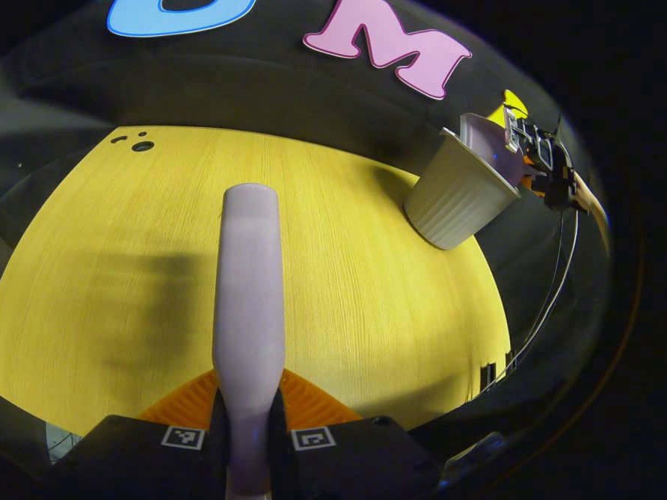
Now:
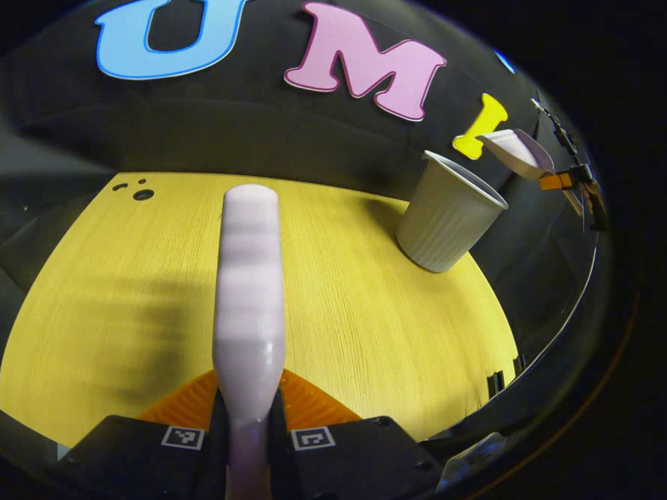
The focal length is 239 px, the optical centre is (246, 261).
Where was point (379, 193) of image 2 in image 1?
[390, 163]
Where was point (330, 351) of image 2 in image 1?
[332, 319]
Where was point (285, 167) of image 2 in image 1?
[295, 126]
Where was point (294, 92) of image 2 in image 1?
[313, 55]
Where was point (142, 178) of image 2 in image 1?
[142, 131]
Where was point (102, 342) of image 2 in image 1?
[89, 300]
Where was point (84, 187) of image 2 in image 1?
[81, 142]
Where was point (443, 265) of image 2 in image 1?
[449, 243]
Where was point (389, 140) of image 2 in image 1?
[406, 112]
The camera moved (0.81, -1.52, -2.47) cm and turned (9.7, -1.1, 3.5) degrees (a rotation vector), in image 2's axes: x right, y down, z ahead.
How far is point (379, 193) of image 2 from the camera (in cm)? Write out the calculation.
In image 1: (390, 163)
Lens distortion: too large to triangulate
Depth ≈ 61.6 cm
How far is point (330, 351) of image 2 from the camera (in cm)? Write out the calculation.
In image 1: (332, 319)
Lens distortion: too large to triangulate
Depth ≈ 29.2 cm
